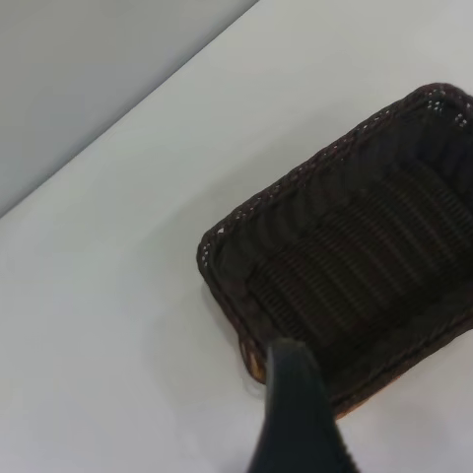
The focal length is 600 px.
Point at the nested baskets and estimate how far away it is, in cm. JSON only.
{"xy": [368, 276], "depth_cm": 60.5}
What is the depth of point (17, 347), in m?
0.703
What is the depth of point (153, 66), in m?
0.808
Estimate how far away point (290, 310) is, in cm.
60.2
